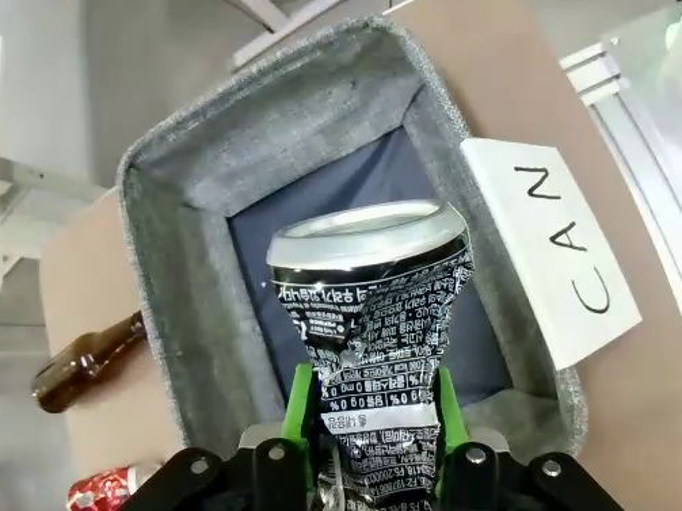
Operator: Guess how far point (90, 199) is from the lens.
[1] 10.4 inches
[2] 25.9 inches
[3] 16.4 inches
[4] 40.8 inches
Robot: 4
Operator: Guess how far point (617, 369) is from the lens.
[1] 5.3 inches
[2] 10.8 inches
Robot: 2
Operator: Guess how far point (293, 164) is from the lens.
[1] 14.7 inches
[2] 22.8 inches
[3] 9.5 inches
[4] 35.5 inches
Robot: 1
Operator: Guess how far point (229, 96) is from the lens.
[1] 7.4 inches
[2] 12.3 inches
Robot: 2
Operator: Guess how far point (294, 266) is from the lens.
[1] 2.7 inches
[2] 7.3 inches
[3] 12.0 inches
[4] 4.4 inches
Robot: 4
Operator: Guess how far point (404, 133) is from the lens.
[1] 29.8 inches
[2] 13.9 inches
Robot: 2
